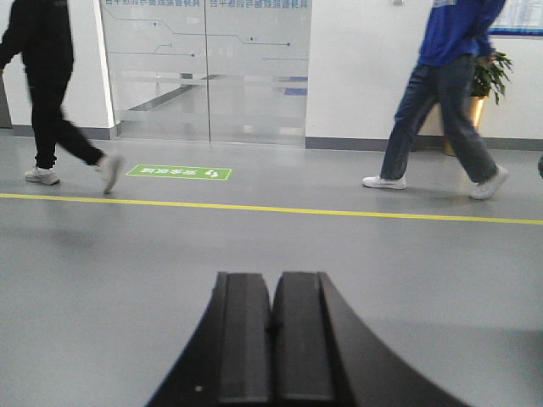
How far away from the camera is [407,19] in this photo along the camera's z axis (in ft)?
11.17

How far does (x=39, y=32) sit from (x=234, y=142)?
204.6cm

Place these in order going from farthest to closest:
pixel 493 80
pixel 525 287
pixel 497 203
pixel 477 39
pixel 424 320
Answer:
1. pixel 493 80
2. pixel 497 203
3. pixel 477 39
4. pixel 525 287
5. pixel 424 320

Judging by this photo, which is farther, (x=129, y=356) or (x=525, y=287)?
(x=525, y=287)

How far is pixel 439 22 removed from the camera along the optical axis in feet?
7.32

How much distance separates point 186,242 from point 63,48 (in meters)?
1.14

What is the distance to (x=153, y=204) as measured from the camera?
2493 millimetres

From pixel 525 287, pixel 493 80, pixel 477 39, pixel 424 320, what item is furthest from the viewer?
pixel 493 80

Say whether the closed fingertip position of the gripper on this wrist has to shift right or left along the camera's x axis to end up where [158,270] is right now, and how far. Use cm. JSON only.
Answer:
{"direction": "left", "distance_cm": 49.5}

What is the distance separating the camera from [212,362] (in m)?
0.09

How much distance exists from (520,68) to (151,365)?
12.500 ft

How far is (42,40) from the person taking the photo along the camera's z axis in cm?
200.6

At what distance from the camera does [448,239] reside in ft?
6.98

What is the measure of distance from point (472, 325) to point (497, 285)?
1.095 ft

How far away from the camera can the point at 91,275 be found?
1774 mm

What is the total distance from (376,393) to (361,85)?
3.72 metres

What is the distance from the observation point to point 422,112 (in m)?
2.49

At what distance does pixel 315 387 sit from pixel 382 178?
282.2cm

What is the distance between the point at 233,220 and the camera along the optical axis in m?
2.30

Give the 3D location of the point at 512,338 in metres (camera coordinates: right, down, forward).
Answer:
(0.827, 0.512, 1.446)

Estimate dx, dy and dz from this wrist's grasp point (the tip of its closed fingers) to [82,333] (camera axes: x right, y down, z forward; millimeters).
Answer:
(-651, 464, 1322)

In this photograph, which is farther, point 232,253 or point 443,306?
point 232,253

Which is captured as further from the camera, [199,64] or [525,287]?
[199,64]

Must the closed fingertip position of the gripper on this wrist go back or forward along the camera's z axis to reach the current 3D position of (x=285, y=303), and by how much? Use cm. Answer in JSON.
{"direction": "back", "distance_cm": 2.4}

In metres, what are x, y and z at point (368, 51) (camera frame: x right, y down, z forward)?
(0.806, -1.163, 3.501)

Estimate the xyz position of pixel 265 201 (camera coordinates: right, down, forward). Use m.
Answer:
(-0.043, 0.070, 2.559)

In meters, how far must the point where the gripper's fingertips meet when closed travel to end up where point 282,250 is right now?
1.89
